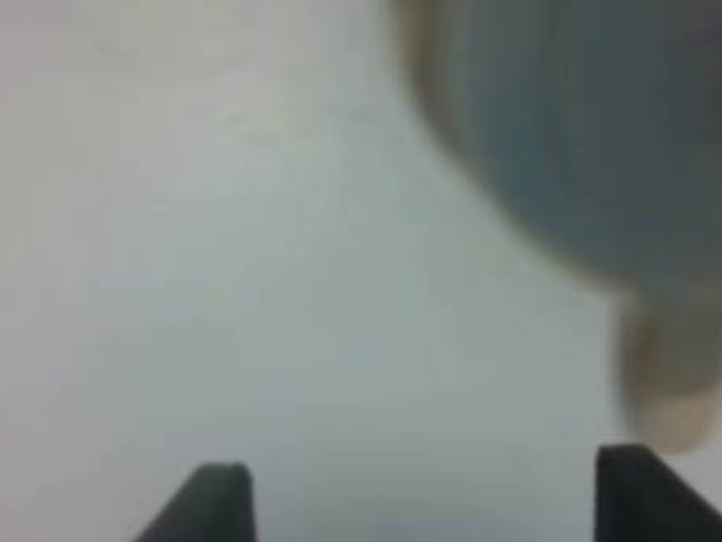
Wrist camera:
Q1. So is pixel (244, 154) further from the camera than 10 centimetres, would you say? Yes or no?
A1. Yes.

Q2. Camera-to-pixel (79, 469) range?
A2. Roughly 24.0 centimetres.

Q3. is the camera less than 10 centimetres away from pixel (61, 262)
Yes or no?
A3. No.

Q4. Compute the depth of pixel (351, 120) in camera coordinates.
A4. Roughly 19.9 centimetres.

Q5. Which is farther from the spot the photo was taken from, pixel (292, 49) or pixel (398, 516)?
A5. Pixel (398, 516).

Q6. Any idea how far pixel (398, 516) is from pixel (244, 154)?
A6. Roughly 9.5 centimetres.

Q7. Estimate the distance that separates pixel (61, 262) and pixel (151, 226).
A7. Roughly 2.3 centimetres.

